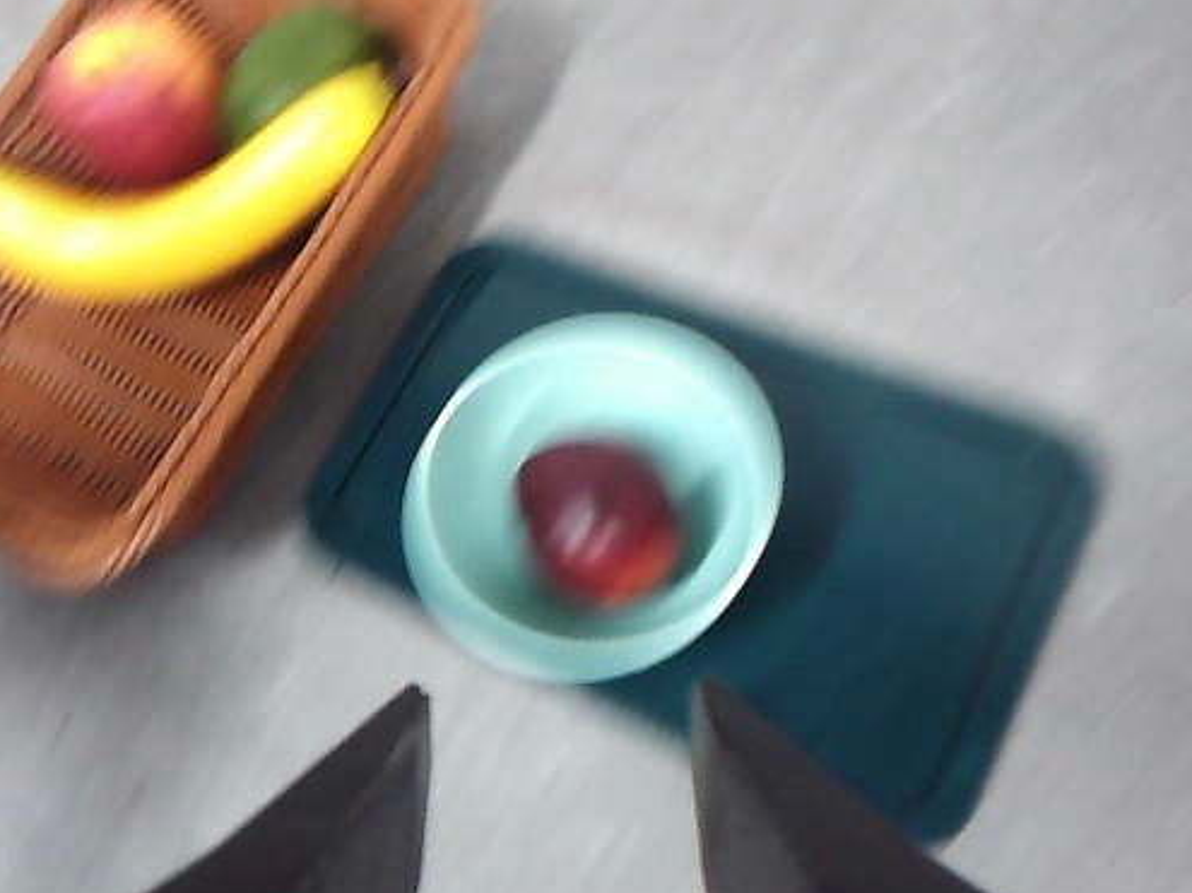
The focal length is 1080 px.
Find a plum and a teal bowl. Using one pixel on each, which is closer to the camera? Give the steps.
Plum: pixel (603, 528), depth ≈ 34.6 cm
Teal bowl: pixel (636, 379), depth ≈ 38.9 cm
Compare the depths: 34.6 < 38.9
Answer: plum
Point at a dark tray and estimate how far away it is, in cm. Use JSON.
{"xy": [882, 631], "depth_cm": 37.2}
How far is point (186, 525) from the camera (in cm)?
42.9
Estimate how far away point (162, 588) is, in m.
0.44
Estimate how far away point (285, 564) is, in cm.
43.2
